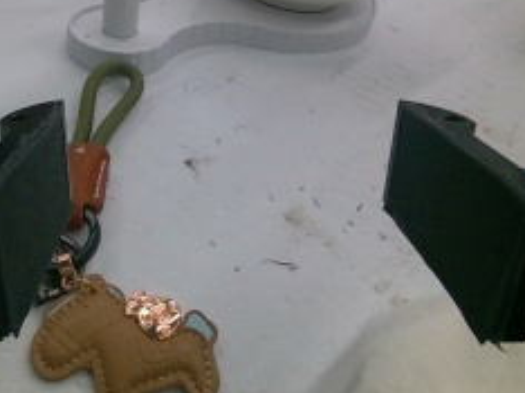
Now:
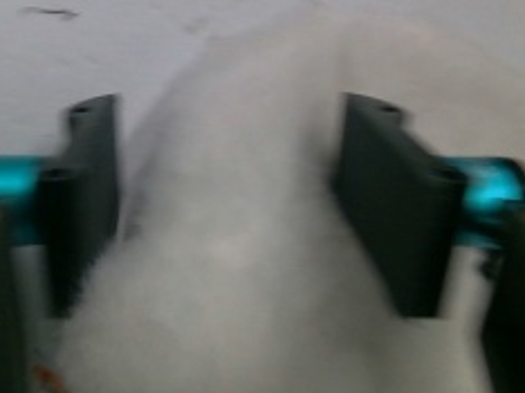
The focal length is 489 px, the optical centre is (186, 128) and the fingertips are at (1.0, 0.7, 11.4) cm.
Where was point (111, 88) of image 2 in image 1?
[321, 325]
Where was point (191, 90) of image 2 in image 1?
[380, 337]
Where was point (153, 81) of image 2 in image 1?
[351, 325]
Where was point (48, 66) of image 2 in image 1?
[279, 302]
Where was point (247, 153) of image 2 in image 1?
out of view
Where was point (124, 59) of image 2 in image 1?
[330, 305]
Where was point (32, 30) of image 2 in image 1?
[269, 274]
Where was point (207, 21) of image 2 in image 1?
[390, 284]
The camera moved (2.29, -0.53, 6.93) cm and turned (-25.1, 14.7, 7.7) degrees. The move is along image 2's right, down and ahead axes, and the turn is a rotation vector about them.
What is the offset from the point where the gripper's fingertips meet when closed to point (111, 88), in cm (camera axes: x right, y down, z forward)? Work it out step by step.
Match in image 1: (321, 325)
Lens distortion: small
Corrected for the turn = (321, 325) rotated by (25.1, -14.7, -7.7) degrees = (195, 88)
Shift in x = 195 - 111 = 84 px
Pixels from centre = 195 - 186 = 9 px
Depth = (focal length * move right - pixels from centre * move ahead) / shift = (489 * 2.29 - 9 * 6.93) / 84 = (1119.81 - 62.37) / 84 = 1057.44 / 84 = 12.6 cm
Right of the camera = (x - centre x) * depth / focal length = (111 - 186) * 12.6 / 489 = -1.9 cm
Down from the camera = (y - centre y) * depth / focal length = (88 - 128) * 12.6 / 489 = -1.0 cm
Offset = (right, down, depth) - fingertips = (-1.9, -1.0, 12.6) - (1.0, 0.7, 11.4) = (-2.9, -1.7, 1.2) cm
Between the fingers? no
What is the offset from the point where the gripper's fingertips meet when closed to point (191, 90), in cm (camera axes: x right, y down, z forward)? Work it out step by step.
Match in image 1: (380, 337)
Lens distortion: small
Corrected for the turn = (380, 337) rotated by (25.1, -14.7, -7.7) degrees = (245, 89)
Shift in x = 245 - 191 = 54 px
Pixels from centre = 245 - 186 = 59 px
Depth = (focal length * move right - pixels from centre * move ahead) / shift = (489 * 2.29 - 59 * 6.93) / 54 = (1119.81 - 408.87) / 54 = 710.94 / 54 = 13.2 cm
Right of the camera = (x - centre x) * depth / focal length = (191 - 186) * 13.2 / 489 = 0.1 cm
Down from the camera = (y - centre y) * depth / focal length = (90 - 128) * 13.2 / 489 = -1.0 cm
Offset = (right, down, depth) - fingertips = (0.1, -1.0, 13.2) - (1.0, 0.7, 11.4) = (-0.9, -1.7, 1.8) cm
Between the fingers? no
